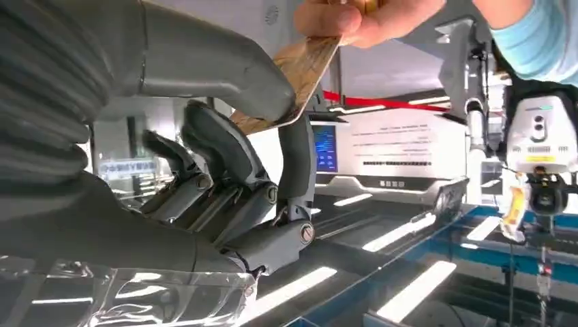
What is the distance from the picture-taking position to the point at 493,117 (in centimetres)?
155.4

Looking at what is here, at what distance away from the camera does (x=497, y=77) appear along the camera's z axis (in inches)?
60.27

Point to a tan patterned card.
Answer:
(307, 65)

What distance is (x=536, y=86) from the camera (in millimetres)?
1376

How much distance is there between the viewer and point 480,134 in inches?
62.46

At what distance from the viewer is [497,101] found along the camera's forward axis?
154.0cm

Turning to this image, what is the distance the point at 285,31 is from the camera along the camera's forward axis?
54.06 inches
